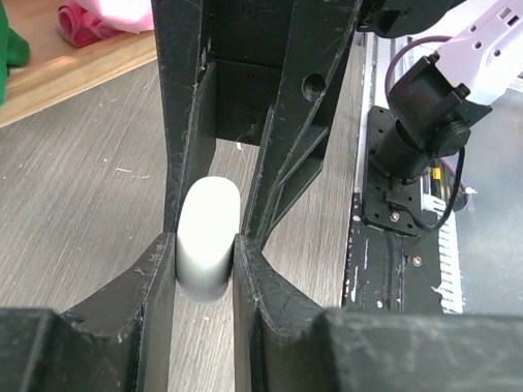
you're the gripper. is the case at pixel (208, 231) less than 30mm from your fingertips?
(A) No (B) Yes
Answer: (B)
